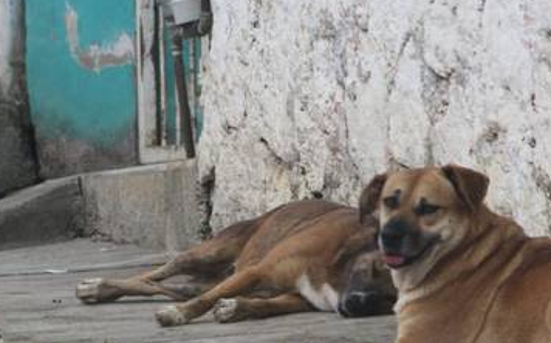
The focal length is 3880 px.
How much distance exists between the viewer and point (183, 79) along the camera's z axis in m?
21.7

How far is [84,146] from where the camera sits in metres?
24.0

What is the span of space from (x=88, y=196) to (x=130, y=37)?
1.11 metres

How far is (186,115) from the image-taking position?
2145cm

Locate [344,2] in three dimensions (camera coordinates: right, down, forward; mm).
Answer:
(309, -760, 17394)

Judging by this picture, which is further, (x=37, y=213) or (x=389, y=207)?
(x=37, y=213)

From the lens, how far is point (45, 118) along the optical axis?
80.3ft

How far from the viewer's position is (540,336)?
1234cm

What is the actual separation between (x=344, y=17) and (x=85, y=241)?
5.42m

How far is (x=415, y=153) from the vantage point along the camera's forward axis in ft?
52.6

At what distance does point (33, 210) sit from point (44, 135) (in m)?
1.72

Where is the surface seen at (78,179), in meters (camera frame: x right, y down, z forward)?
(-1.17, 0.05, 23.02)

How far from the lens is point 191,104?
73.0 feet

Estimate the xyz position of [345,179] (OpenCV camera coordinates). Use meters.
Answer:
(0.32, 0.04, 17.53)

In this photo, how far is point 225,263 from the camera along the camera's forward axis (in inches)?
690

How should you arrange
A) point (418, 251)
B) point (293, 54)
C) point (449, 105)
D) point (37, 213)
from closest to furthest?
point (418, 251), point (449, 105), point (293, 54), point (37, 213)

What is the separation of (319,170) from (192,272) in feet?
2.76

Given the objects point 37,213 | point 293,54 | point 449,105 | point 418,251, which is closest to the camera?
point 418,251

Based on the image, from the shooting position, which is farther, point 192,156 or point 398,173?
point 192,156

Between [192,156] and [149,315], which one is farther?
[192,156]

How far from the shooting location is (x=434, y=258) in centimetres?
1325

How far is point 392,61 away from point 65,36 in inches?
316

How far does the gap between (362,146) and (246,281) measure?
1.14 meters
